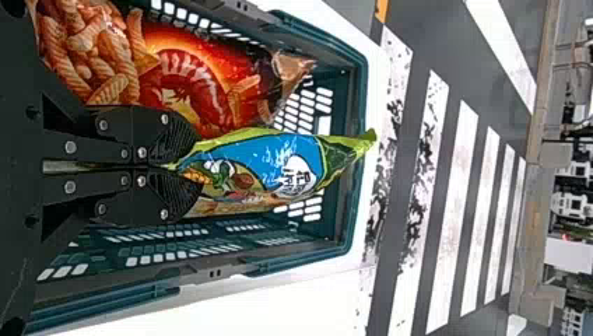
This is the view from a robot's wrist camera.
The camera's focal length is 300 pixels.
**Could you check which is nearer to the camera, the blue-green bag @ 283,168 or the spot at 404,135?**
blue-green bag @ 283,168

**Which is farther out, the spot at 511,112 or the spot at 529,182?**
spot at 529,182

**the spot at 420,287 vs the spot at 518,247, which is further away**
spot at 518,247

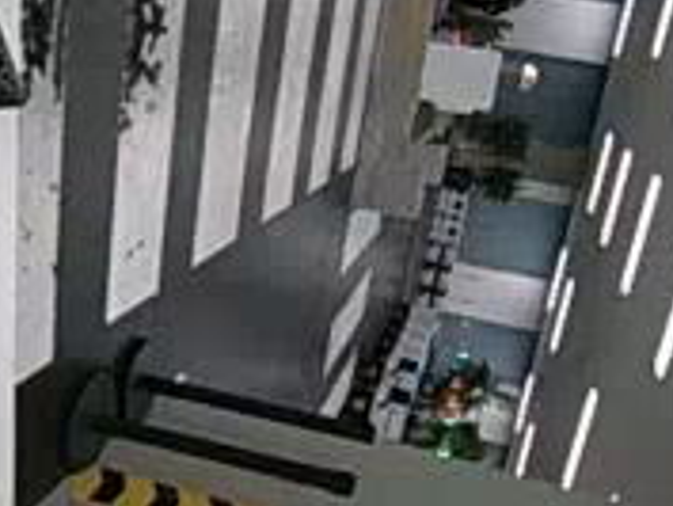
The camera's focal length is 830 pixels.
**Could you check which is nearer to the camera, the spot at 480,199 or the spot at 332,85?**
spot at 332,85

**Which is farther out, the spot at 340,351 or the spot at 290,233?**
spot at 340,351

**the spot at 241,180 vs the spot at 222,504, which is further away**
spot at 241,180

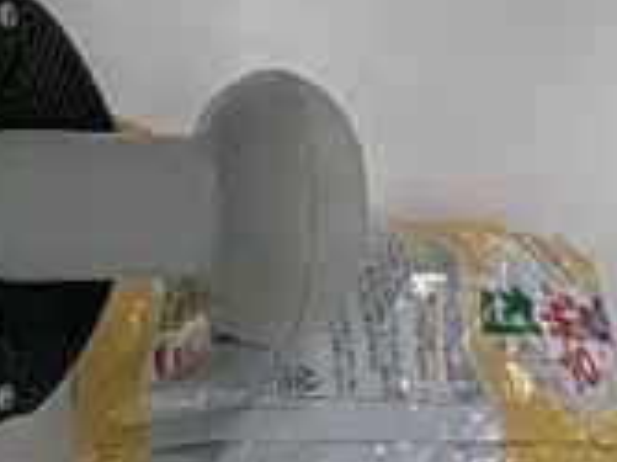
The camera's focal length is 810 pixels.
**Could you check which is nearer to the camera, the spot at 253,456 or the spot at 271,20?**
spot at 253,456

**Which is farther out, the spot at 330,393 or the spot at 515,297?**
spot at 515,297

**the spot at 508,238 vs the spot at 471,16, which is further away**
spot at 471,16

